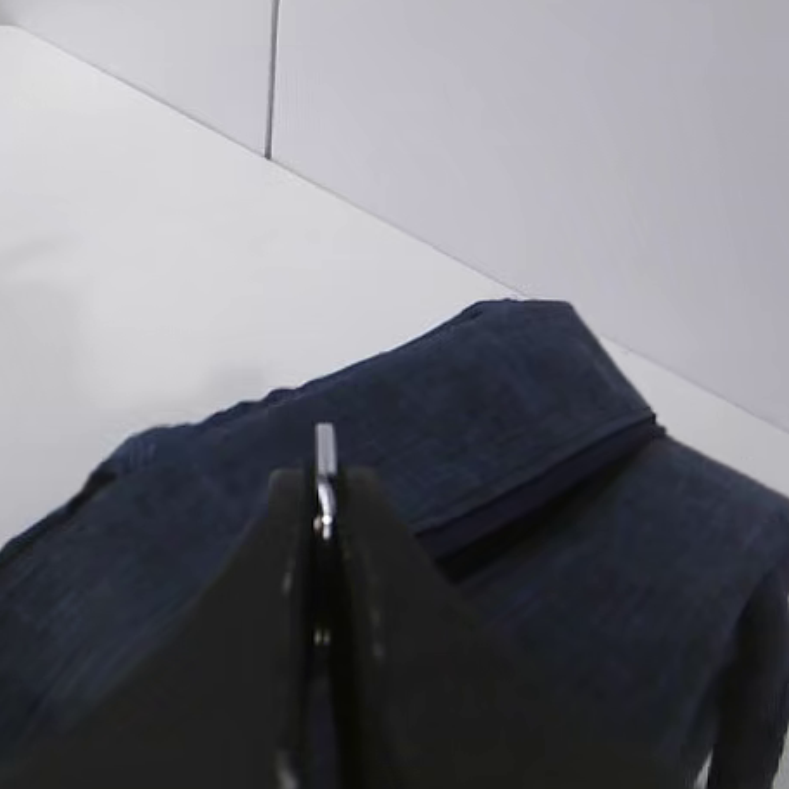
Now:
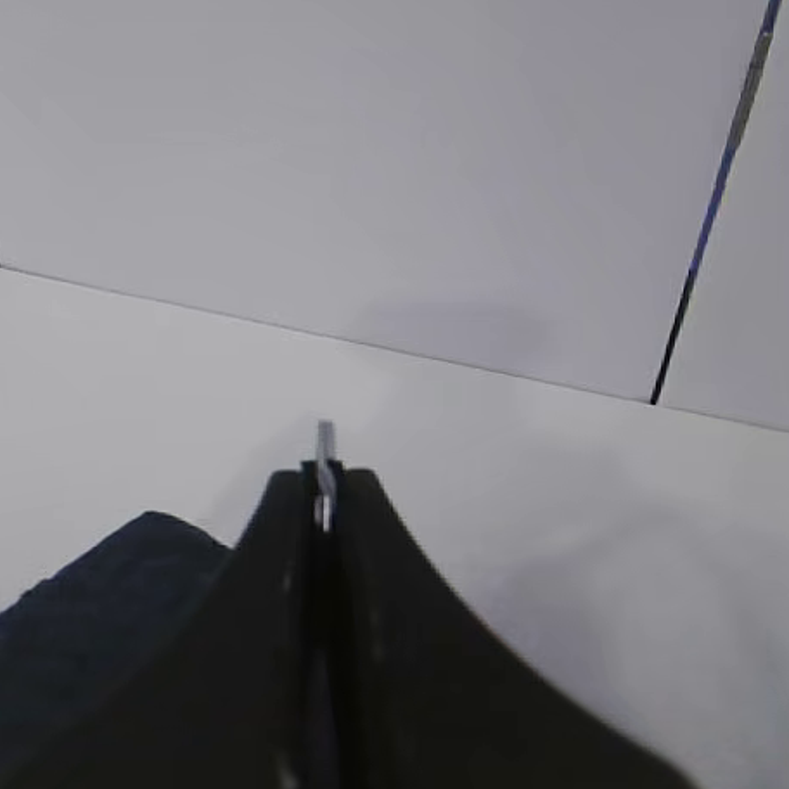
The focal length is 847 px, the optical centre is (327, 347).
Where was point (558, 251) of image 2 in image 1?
[777, 282]
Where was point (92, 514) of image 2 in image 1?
[312, 370]
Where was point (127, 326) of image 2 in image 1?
[364, 238]
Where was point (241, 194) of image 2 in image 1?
[512, 155]
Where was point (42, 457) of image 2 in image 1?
[279, 315]
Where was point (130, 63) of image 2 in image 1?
[469, 21]
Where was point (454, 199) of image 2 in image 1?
[702, 211]
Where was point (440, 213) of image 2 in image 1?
[684, 220]
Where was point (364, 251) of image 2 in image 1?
[600, 234]
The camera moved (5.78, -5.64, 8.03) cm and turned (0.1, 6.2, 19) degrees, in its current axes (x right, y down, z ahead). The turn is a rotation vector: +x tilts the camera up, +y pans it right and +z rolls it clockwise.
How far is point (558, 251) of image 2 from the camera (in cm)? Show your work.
Same point in image 1: (777, 282)
Lens distortion: small
Without the rotation = (777, 282) rotated by (-0.1, -6.2, -19) degrees = (624, 165)
Disparity in y = 165 - 251 = -86 px
Pixels from centre = 165 - 347 = -182 px
Depth = (focal length · move down - pixels from centre · move ahead) / disparity = (847 · (-5.64) - (-182) · 8.03) / (-86) = (-4777.08 - (-1461.46)) / (-86) = -3315.62 / (-86) = 38.6 cm
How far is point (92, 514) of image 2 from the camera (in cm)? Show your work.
Same point in image 1: (312, 370)
Lens distortion: small
Without the rotation = (312, 370) rotated by (-0.1, -6.2, -19) degrees = (230, 390)
Disparity in x = 230 - 92 = 138 px
Pixels from centre = 230 - 327 = -97 px
Depth = (focal length · move right - pixels from centre · move ahead) / disparity = (847 · 5.78 - (-97) · 8.03) / 138 = (4895.66 - (-778.91)) / 138 = 5674.57 / 138 = 41.1 cm
